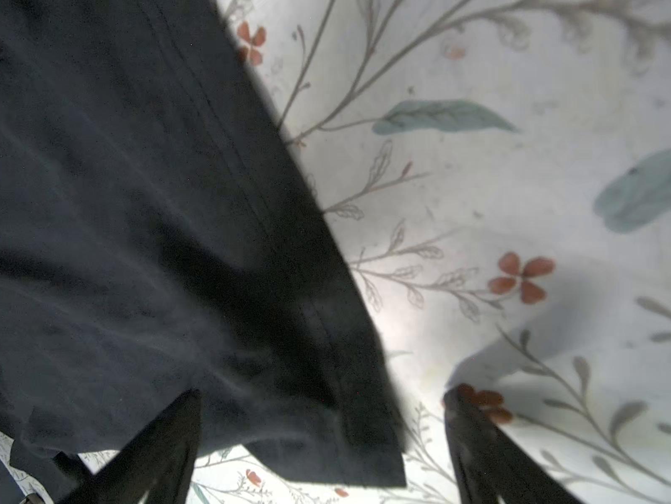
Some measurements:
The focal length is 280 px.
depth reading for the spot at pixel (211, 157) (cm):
9.7
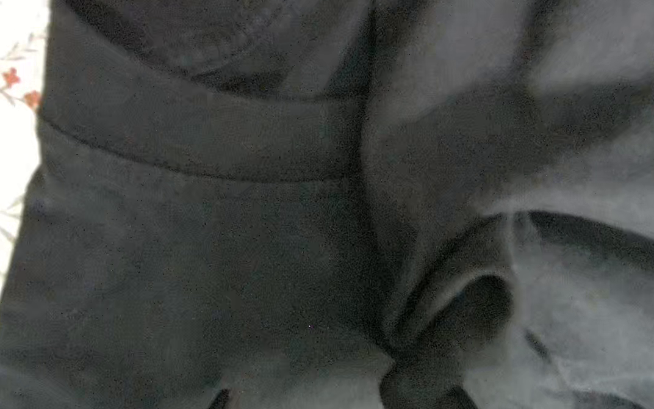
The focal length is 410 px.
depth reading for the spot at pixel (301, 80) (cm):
10.6
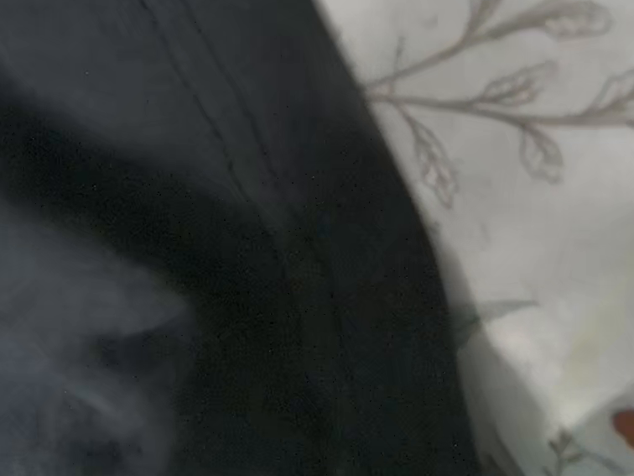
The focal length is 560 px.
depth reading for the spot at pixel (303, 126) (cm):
8.0
